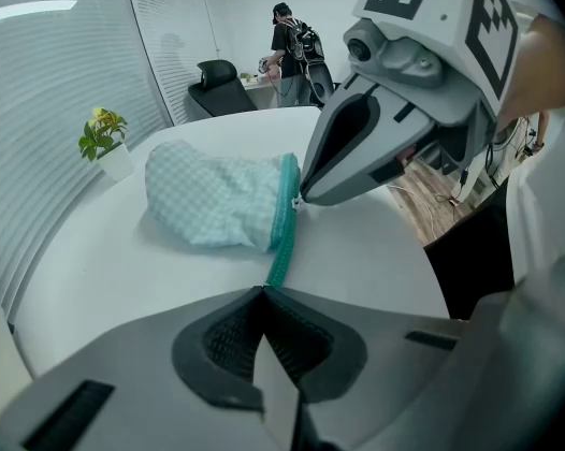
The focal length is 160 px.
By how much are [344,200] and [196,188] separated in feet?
0.483

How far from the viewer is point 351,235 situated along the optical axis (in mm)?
151

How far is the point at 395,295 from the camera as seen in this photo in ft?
0.377

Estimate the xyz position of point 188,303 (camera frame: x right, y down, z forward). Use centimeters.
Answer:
(-7.3, 6.5, 11.1)

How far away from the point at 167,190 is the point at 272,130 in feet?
0.854

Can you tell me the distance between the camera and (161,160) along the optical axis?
13.4 cm

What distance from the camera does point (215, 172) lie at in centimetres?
19.4

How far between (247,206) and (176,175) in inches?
3.31

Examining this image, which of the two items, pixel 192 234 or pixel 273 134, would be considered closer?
pixel 192 234

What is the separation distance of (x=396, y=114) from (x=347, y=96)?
54 mm

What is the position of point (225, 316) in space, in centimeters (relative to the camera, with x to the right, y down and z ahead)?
(-2.6, 4.4, 6.9)

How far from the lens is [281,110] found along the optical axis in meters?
0.413

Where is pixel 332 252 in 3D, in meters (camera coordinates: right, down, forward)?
(0.044, 0.024, 0.141)

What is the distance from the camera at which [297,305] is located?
0.085 metres

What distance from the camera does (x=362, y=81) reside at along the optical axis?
0.097m

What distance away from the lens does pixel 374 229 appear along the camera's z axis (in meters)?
0.154

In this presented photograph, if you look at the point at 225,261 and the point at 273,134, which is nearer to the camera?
the point at 225,261

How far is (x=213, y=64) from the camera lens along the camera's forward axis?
1.899 feet

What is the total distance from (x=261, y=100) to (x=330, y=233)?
2.652 meters

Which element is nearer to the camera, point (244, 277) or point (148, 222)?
point (244, 277)

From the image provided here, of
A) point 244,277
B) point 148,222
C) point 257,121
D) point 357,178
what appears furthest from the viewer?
point 257,121

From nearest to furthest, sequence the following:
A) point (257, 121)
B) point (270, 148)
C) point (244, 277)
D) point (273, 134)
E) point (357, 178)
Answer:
1. point (357, 178)
2. point (244, 277)
3. point (270, 148)
4. point (273, 134)
5. point (257, 121)

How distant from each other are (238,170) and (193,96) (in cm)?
76.8
